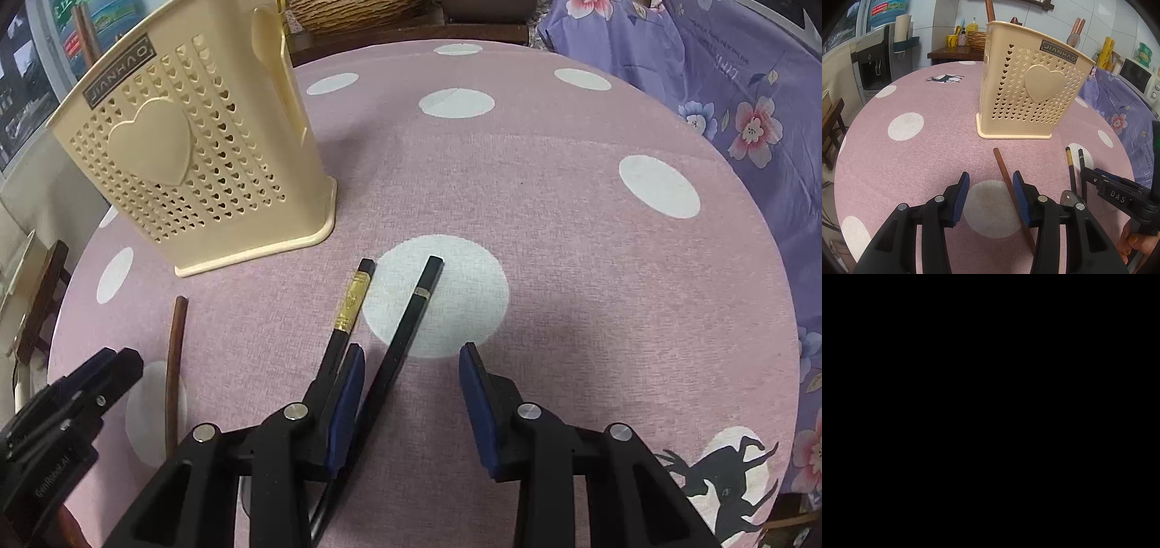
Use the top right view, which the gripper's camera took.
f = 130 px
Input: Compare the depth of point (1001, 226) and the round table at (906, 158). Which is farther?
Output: The more distant is the round table at (906, 158).
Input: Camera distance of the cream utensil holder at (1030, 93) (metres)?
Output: About 0.140 metres.
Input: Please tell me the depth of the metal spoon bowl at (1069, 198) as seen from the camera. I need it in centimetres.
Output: 13.7 centimetres or so.
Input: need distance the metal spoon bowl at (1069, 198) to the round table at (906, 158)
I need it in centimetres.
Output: 22.2 centimetres
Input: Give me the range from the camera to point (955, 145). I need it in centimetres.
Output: Close to 17.4 centimetres.
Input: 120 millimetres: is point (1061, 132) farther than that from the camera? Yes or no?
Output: yes
